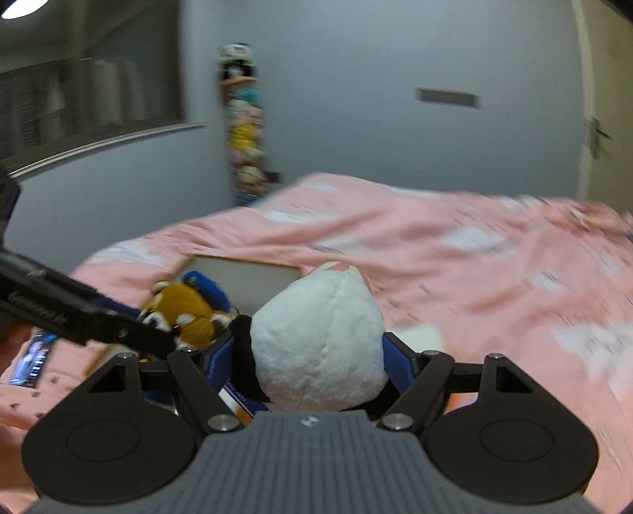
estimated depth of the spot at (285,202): 1063 millimetres
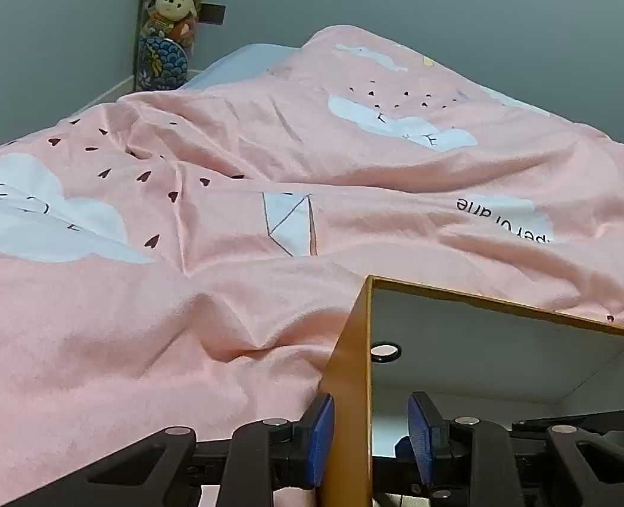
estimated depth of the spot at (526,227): 505 millimetres
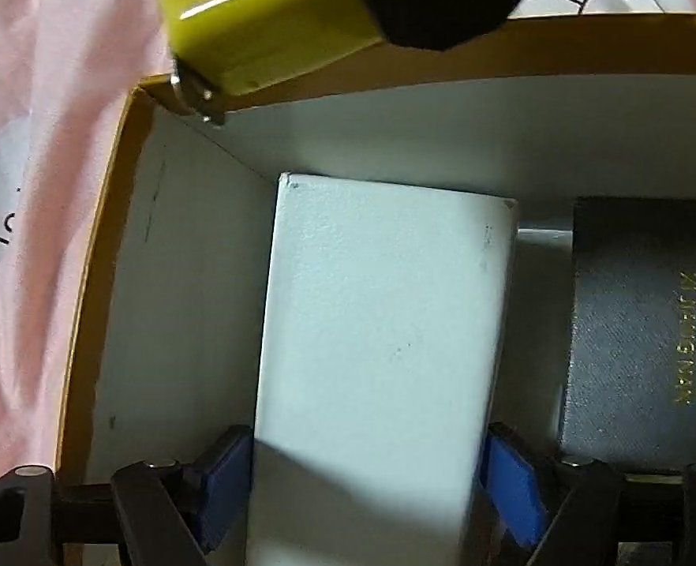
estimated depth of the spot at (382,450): 118 millimetres
